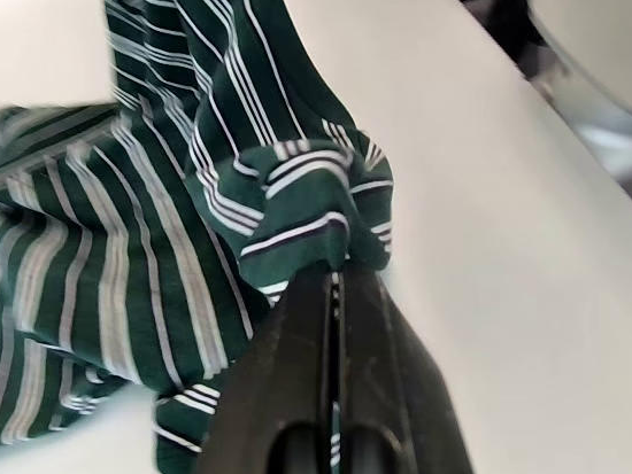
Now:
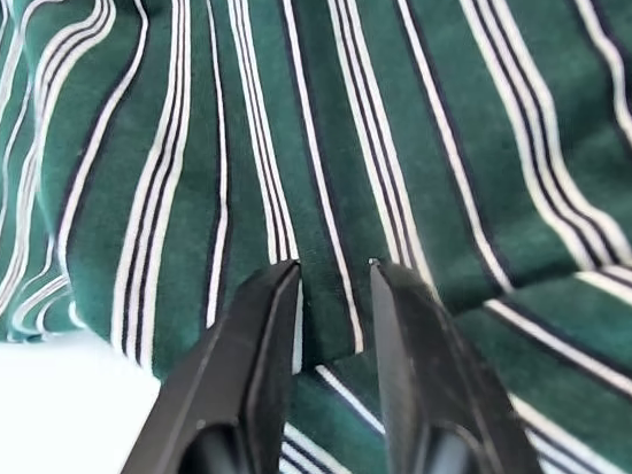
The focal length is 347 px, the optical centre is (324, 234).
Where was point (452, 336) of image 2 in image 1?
on the gripper
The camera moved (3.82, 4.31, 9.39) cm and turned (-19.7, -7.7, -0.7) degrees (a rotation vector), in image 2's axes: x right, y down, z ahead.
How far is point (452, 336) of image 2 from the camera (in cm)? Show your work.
Match in image 1: it moves with the camera, so can't triangulate
Estimated depth ≈ 6.6 cm
